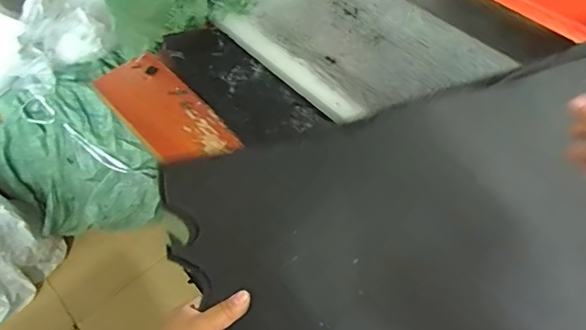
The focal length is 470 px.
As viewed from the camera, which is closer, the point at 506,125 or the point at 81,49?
the point at 506,125

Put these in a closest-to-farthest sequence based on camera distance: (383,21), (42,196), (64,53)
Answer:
(383,21)
(64,53)
(42,196)

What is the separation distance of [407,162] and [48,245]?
1325 millimetres

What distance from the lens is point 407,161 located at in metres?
0.659

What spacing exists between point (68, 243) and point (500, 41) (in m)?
1.451

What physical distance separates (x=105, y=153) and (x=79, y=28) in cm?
36.3

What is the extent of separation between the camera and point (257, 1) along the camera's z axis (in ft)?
2.857

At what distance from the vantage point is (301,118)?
757mm

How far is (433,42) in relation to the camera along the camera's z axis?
806 mm

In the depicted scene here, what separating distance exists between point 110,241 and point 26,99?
58.8 cm

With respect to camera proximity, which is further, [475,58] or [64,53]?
[64,53]

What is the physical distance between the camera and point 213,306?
0.480 metres

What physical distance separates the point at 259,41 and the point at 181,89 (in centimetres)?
15.8

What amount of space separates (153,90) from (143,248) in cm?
103.0

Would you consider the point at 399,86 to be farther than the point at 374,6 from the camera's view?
No

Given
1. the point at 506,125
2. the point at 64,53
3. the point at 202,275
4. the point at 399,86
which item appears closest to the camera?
the point at 202,275

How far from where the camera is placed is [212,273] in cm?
49.9

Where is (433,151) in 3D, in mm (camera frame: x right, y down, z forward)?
(196, -19, 656)

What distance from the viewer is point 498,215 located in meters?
0.640

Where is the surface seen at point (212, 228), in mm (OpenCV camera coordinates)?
(-88, 69, 525)

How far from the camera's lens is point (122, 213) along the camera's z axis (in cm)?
152.0

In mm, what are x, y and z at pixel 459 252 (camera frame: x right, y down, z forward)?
(228, 120, 647)

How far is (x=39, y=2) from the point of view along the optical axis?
4.161ft
